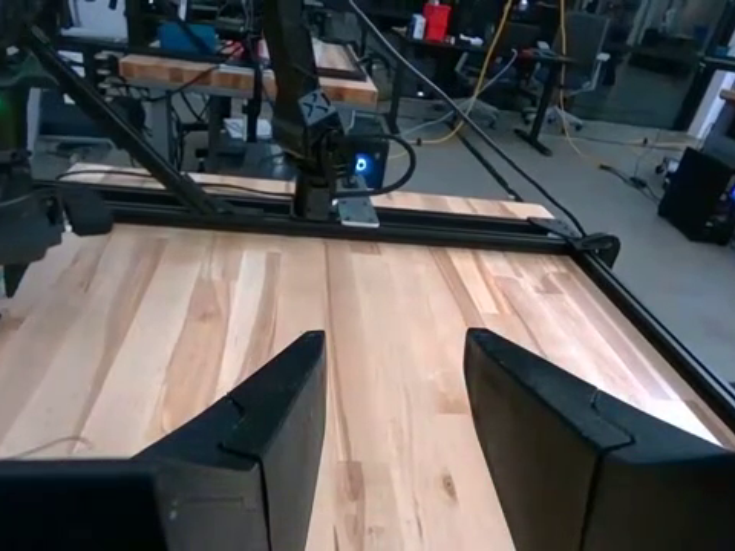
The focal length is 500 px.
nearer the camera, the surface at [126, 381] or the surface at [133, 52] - The surface at [126, 381]
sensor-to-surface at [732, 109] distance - 3.62 m
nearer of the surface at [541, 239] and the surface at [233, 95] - The surface at [541, 239]
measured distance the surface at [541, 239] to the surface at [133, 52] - 1.43 m
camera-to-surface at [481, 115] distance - 5.10 m
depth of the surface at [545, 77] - 4.79 m
